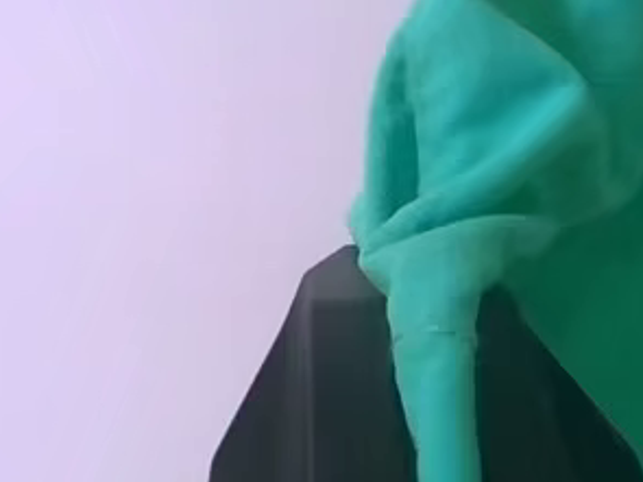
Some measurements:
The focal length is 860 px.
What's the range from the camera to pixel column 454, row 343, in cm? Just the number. 6.4
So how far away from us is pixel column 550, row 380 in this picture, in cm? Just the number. 6.6
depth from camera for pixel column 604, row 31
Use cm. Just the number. 8.3
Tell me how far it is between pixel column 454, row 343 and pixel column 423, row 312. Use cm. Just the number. 0.4
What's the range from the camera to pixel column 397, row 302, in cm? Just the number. 6.9
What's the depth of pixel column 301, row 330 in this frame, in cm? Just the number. 7.2
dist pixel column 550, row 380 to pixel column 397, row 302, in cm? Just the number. 1.3
